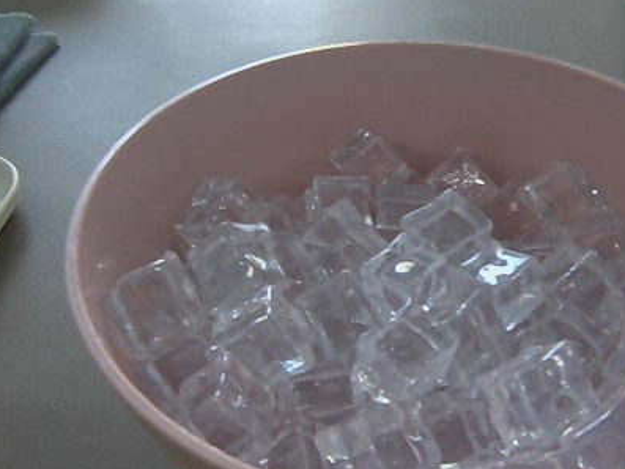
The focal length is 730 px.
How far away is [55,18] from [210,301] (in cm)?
39.0

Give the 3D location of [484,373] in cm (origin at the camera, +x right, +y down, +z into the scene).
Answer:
(5.1, 4.1, 21.1)

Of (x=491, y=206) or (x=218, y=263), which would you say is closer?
(x=218, y=263)

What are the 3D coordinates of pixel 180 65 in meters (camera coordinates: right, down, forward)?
(-0.084, -0.108, 0.481)

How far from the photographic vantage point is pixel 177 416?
0.194 meters

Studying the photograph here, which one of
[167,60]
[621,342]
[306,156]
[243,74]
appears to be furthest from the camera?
[167,60]

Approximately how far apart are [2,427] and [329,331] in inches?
5.34

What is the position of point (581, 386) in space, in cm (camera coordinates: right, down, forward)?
(7.7, 4.4, 20.4)

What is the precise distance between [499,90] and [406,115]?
0.037 metres

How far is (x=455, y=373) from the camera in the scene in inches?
8.31

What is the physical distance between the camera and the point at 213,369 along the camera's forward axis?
20.4 cm

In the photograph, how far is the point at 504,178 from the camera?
0.937ft

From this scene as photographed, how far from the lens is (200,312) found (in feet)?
0.722

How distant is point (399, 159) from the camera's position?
28.7 cm

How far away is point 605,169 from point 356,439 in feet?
0.450

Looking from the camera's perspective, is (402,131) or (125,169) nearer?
(125,169)

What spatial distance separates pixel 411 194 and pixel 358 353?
0.268 feet

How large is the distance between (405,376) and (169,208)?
0.101 meters

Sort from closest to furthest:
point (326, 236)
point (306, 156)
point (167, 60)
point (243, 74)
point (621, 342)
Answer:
point (621, 342)
point (326, 236)
point (243, 74)
point (306, 156)
point (167, 60)

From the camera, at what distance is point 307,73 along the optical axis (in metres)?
0.282

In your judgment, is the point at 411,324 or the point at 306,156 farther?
the point at 306,156

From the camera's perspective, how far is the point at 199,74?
1.540 ft

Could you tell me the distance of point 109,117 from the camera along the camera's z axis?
0.435 m
